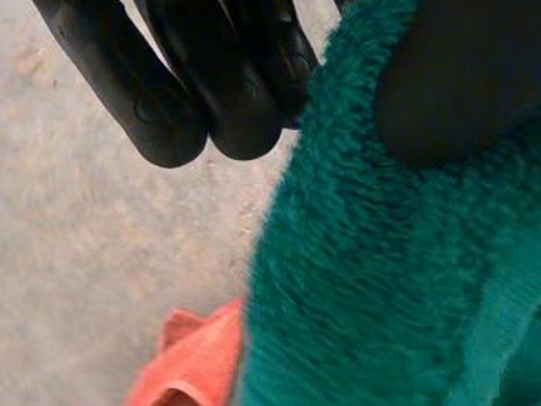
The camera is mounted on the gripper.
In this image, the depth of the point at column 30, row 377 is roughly 0.682 meters.
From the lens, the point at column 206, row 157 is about 0.668 meters away.
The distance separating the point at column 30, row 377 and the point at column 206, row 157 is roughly 0.315 meters.
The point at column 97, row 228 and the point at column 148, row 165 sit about 0.091 meters from each other.
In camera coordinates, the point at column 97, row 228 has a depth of 0.664 meters.
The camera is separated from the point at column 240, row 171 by 0.678 meters.
